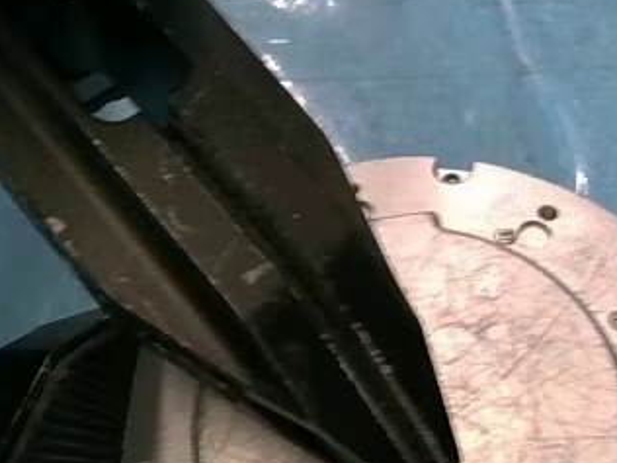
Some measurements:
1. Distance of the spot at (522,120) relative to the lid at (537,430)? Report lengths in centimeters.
10.6 centimeters
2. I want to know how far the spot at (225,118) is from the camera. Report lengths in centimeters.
8.6 centimeters
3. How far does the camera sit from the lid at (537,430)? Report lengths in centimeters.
9.0 centimeters
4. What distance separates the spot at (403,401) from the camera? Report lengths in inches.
3.3 inches
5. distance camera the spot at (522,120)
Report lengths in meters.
0.181 meters
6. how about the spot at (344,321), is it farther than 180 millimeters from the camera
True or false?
False
